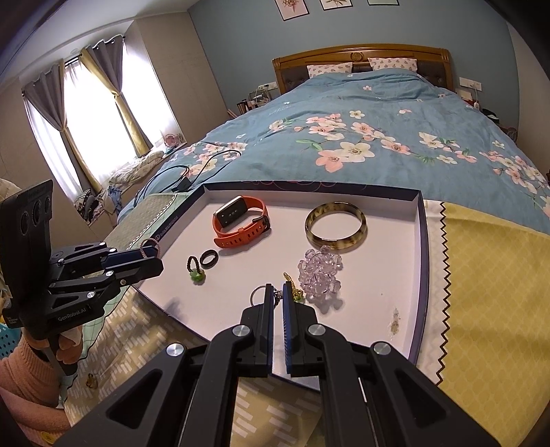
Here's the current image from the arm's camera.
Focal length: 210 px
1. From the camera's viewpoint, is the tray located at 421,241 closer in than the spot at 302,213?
yes
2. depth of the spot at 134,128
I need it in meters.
roughly 1.805 m
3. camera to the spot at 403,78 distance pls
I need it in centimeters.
roughly 103.6 cm
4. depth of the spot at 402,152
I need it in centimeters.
roughly 43.2 cm
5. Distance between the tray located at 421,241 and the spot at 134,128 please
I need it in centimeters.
roughly 274.1 cm
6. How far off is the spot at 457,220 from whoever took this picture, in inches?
roughly 6.1 in
